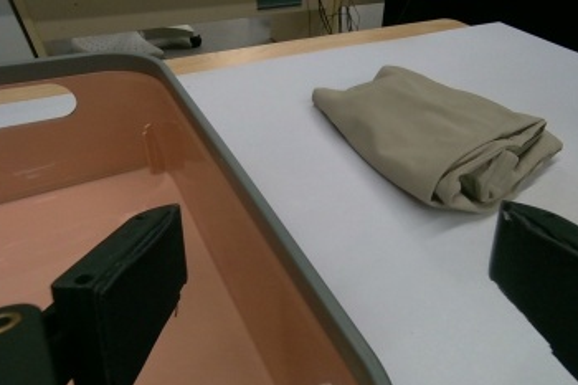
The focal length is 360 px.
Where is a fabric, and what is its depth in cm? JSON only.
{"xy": [453, 146], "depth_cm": 26.6}
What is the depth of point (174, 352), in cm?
17.9
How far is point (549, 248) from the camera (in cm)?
7.2
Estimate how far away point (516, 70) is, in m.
0.455
